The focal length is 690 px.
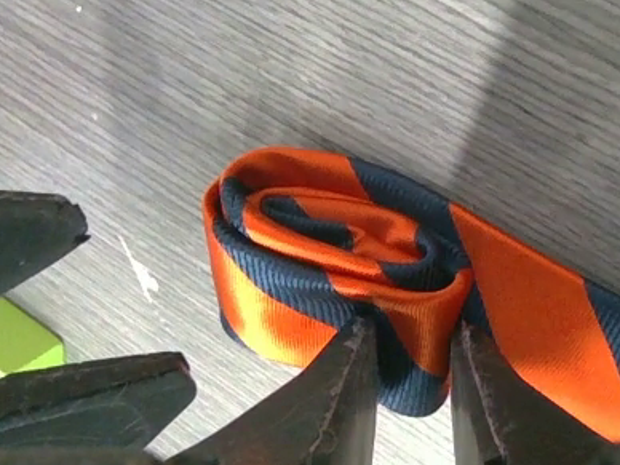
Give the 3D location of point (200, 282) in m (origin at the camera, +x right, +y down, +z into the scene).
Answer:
(-0.031, 0.015, 0.213)

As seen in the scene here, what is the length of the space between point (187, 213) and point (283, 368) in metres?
0.053

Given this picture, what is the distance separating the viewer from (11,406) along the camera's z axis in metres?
0.122

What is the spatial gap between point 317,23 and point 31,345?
0.196 m

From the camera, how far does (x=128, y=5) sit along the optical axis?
17.6 centimetres

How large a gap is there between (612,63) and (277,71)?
74mm

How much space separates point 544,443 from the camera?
0.245 ft

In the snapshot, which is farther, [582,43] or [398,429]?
[398,429]

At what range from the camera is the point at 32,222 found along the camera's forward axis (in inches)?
6.92

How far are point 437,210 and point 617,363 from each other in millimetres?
47

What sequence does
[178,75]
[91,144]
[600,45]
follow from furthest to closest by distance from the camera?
[91,144], [178,75], [600,45]

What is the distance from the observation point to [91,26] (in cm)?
18.8

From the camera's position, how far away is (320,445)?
0.079 m

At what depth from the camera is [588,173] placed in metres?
0.121

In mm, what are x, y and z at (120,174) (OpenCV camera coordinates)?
(-53, -16, 212)

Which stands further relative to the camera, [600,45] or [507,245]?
[507,245]

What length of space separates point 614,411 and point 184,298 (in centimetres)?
13.7

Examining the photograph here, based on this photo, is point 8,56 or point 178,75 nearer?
point 178,75

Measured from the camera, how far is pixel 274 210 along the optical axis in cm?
14.5

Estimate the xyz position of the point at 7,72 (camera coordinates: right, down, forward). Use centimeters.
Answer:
(-8.7, -4.7, 22.2)

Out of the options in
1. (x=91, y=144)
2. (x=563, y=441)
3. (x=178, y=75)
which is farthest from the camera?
(x=91, y=144)

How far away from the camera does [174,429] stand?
270 millimetres

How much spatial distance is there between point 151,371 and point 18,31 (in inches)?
4.65
